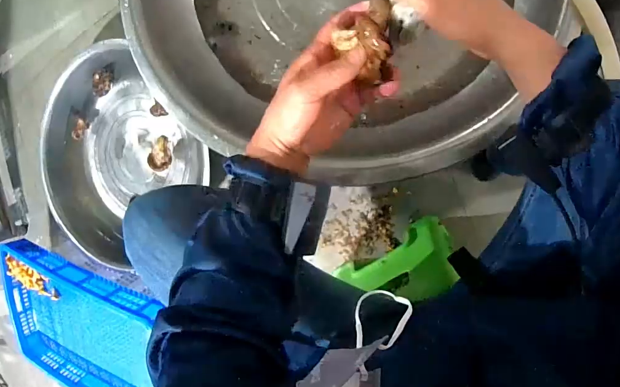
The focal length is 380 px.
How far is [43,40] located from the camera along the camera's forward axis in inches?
35.63

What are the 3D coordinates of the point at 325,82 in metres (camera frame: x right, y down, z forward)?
(0.013, -0.092, 0.305)

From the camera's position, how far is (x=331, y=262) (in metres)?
0.888

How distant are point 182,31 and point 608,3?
1.003 metres

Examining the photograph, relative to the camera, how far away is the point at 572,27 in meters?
0.396

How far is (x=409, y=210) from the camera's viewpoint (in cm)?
83.0

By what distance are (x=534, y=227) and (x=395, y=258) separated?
0.381 meters

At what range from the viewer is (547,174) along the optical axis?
0.994 ft

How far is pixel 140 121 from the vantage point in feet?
2.846

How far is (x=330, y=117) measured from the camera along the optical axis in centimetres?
34.6

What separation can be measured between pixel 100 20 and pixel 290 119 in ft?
2.968

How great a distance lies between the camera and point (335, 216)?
0.857 metres

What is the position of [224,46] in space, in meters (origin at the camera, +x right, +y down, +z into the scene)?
(-0.159, -0.260, 0.636)

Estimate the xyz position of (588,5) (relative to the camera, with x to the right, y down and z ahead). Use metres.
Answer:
(0.383, -0.242, 0.365)

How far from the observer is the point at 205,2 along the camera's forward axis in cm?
62.5
